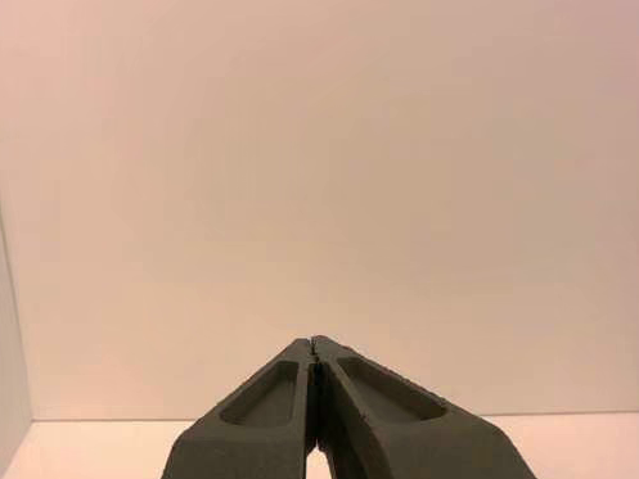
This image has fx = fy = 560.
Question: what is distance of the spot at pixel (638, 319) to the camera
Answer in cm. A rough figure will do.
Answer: 70 cm

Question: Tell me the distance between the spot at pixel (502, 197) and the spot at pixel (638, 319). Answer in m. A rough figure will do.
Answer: 0.24 m

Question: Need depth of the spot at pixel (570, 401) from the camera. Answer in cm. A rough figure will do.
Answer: 72 cm

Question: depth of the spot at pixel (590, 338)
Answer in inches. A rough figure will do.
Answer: 27 in

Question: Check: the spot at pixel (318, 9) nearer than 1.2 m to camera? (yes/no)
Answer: Yes

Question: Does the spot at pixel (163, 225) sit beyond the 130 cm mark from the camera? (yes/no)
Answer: No

